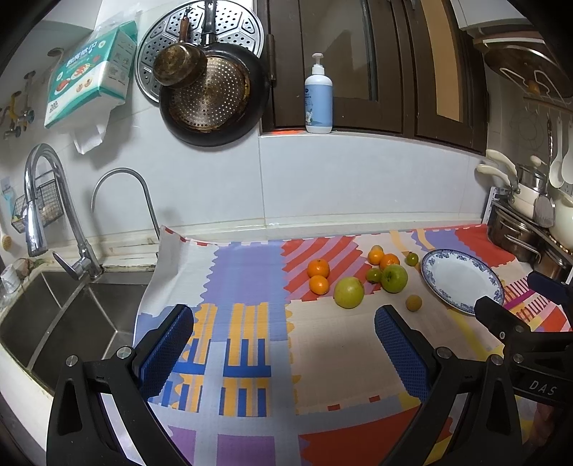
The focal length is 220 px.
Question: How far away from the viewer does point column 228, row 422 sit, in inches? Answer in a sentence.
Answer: Point column 228, row 422 appears at a camera distance of 7.1 inches.

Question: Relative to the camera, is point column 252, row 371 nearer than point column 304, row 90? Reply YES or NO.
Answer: YES

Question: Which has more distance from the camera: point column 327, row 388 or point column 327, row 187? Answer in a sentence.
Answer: Of point column 327, row 187 and point column 327, row 388, the one farther from the camera is point column 327, row 187.

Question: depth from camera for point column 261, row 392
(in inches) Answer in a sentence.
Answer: Point column 261, row 392 sits 8.5 inches from the camera.

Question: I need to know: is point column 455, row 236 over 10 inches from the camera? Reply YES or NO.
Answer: YES

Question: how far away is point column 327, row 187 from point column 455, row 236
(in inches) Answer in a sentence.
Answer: Between point column 455, row 236 and point column 327, row 187, the distance is 16.3 inches.

